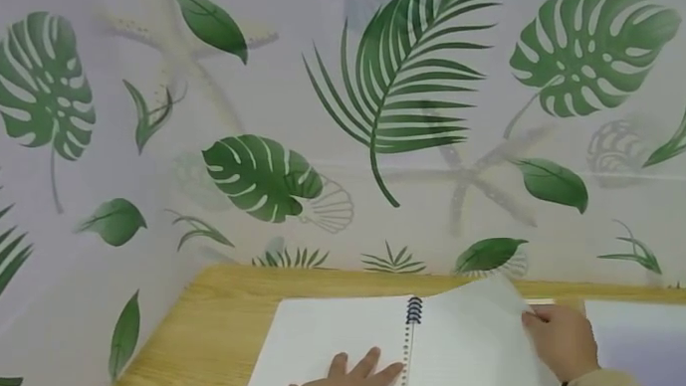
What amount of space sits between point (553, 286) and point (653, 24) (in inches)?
15.20

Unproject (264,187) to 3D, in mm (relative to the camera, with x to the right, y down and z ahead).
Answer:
(-96, -6, 679)

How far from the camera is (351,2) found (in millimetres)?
493

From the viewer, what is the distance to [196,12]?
0.549 meters

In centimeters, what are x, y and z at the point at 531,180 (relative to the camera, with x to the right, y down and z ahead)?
(21.3, -1.7, 56.4)

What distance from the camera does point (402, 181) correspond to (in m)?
0.611

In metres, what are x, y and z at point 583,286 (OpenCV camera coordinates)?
(0.326, 0.141, 0.652)

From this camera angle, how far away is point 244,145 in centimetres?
64.5

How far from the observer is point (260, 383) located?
59.1cm

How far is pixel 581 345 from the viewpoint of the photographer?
441 mm

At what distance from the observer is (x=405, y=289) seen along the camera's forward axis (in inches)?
28.54

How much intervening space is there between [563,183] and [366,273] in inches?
12.53

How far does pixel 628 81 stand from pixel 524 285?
336 mm

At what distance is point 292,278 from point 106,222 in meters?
0.265

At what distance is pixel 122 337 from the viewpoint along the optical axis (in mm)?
637

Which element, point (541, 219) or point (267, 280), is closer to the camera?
point (541, 219)

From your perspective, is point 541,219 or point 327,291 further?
point 327,291

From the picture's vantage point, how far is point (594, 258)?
619mm

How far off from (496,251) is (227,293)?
375mm

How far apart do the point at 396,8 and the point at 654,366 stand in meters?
0.500
